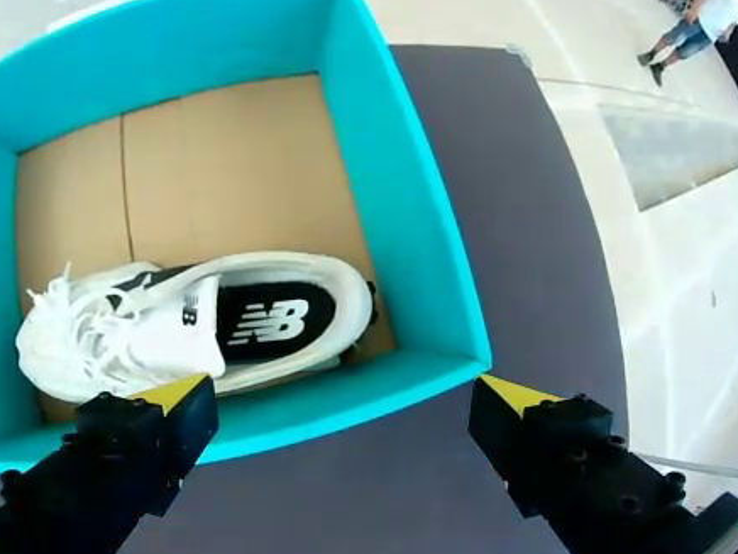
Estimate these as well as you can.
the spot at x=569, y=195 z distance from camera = 0.402 metres
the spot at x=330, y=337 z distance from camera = 0.197 metres
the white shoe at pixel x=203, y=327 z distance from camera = 0.172 metres
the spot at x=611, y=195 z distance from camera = 1.493 metres
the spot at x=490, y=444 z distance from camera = 0.096 metres
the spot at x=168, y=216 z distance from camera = 0.274 metres
